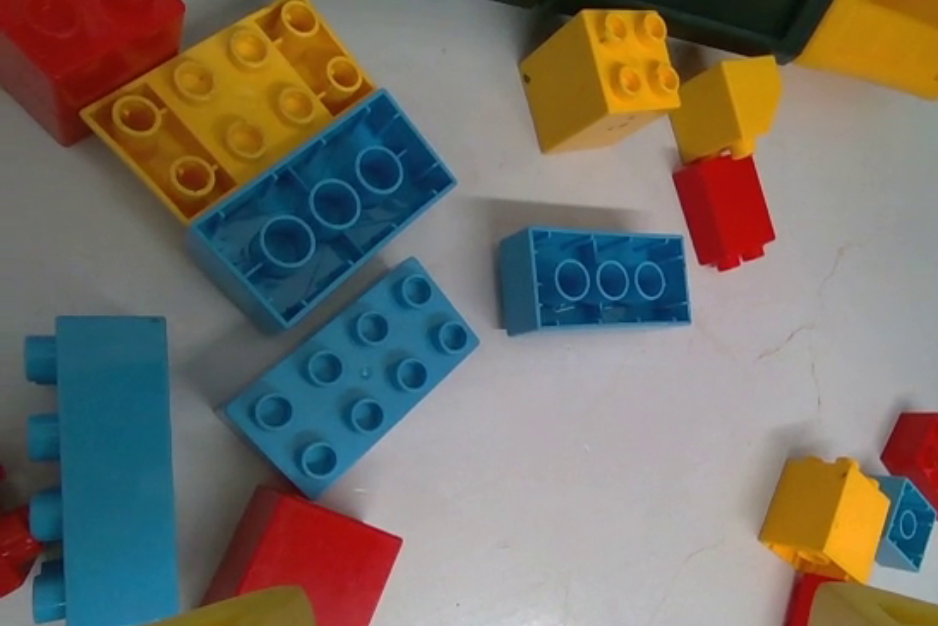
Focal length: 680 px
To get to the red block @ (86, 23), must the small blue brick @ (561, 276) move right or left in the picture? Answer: Left.
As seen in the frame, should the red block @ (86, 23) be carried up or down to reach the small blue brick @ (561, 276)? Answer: Down.
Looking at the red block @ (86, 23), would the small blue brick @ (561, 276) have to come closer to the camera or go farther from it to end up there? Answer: Closer.
